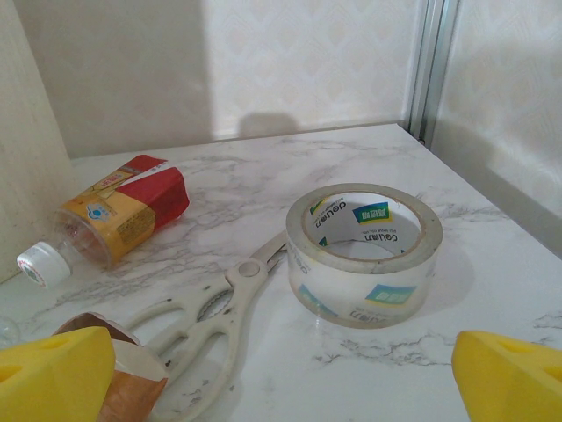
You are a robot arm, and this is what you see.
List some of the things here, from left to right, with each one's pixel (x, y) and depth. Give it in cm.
plastic bottle: [122, 210]; 26.0 cm
brown paper cup: [139, 379]; 14.8 cm
white scissors: [244, 280]; 24.8 cm
clear tape roll: [385, 290]; 20.1 cm

